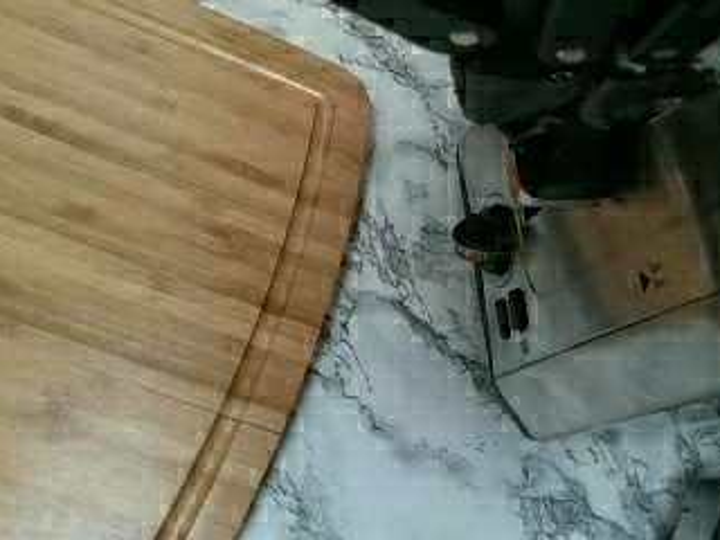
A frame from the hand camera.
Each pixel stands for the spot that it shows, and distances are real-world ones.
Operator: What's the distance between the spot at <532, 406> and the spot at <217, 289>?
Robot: 0.135 metres
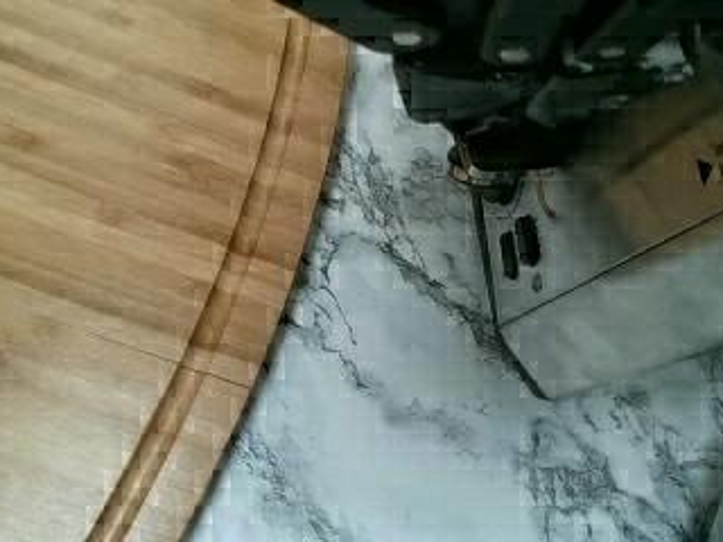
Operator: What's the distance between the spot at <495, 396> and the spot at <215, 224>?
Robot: 0.125 metres
